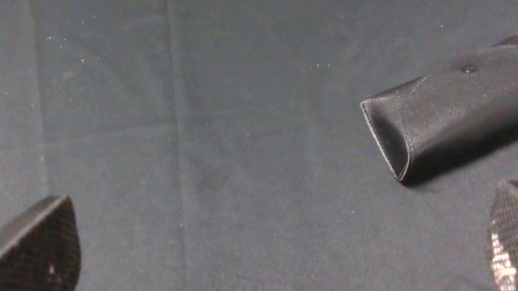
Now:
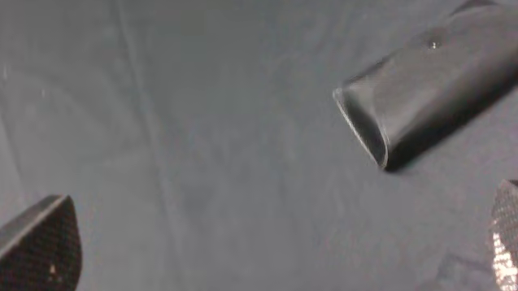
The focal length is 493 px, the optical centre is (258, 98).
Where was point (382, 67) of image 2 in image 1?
[413, 84]
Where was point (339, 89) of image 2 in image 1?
[367, 100]
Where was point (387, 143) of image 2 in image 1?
[410, 152]
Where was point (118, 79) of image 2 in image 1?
[156, 60]
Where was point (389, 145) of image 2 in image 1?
[411, 154]
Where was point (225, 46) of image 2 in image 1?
[262, 47]
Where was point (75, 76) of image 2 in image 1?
[116, 52]
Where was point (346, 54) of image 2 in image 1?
[378, 70]
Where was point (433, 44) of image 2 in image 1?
[467, 69]
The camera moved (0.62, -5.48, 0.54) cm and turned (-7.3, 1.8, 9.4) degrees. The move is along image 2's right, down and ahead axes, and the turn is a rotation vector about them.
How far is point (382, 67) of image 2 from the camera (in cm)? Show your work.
Same point in image 1: (413, 84)
Lens distortion: small
Without the rotation = (413, 84) rotated by (7.3, -1.8, -9.4) degrees = (389, -3)
Shift in y = -3 - 67 = -70 px
Pixels from centre = -3 - 98 = -101 px
Depth = (focal length * move down - pixels from centre * move ahead) / shift = (493 * (-5.48) - (-101) * 0.54) / (-70) = (-2701.64 - (-54.54)) / (-70) = -2647.1 / (-70) = 37.8 cm
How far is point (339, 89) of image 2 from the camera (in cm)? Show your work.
Same point in image 1: (367, 100)
Lens distortion: small
Without the rotation = (367, 100) rotated by (7.3, -1.8, -9.4) degrees = (346, 21)
Shift in y = 21 - 89 = -68 px
Pixels from centre = 21 - 98 = -77 px
Depth = (focal length * move down - pixels from centre * move ahead) / shift = (493 * (-5.48) - (-77) * 0.54) / (-68) = (-2701.64 - (-41.58)) / (-68) = -2660.06 / (-68) = 39.1 cm
